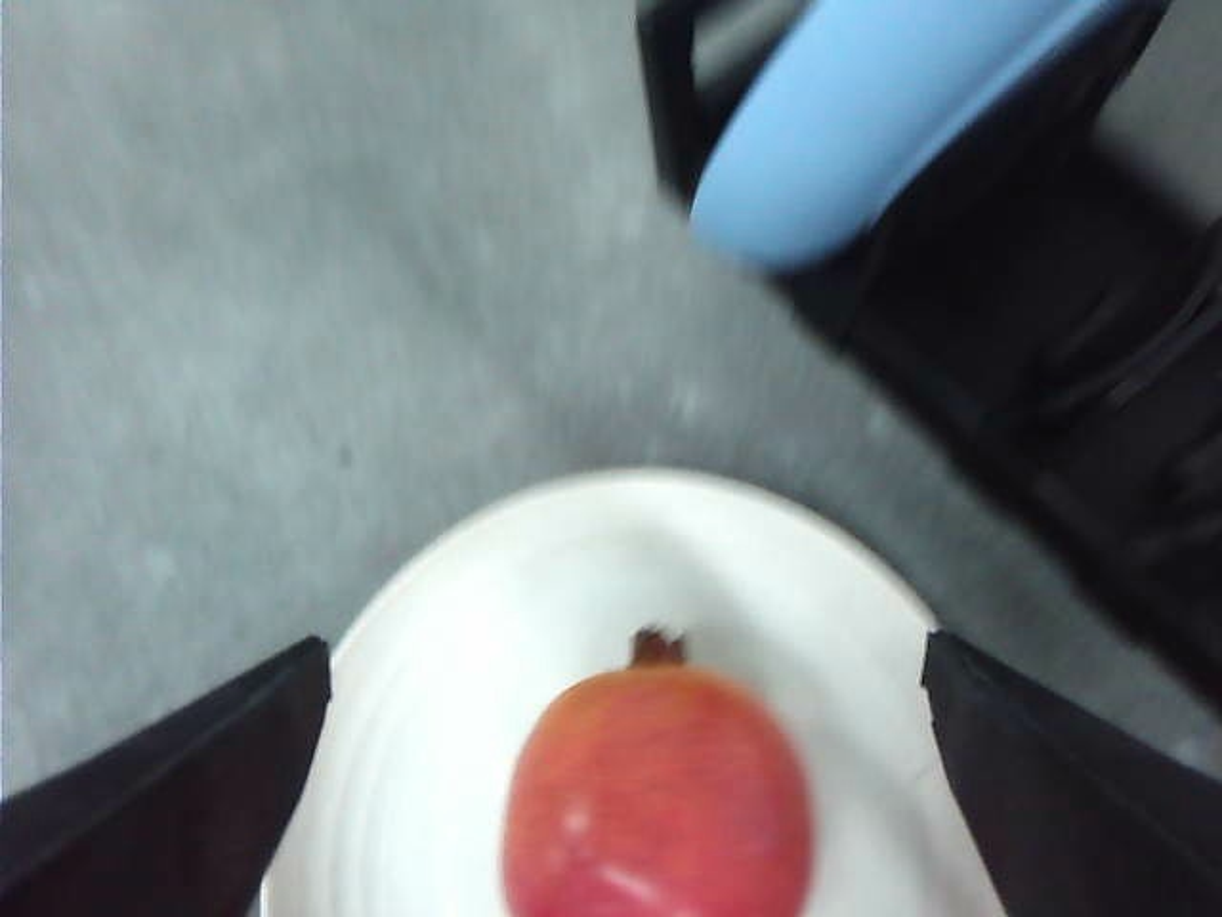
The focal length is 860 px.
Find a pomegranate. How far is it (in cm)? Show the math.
Position in the image: (659, 801)
Edge pixels: (516, 773), (802, 773)
Apparent size = 802 - 516 = 286 px
True size ≈ 6.7 cm
Distance = focal length * true size / apparent size = 860 * 6.7 / 286 = 20.1 cm
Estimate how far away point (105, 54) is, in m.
0.398
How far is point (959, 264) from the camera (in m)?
0.285
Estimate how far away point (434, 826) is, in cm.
25.4
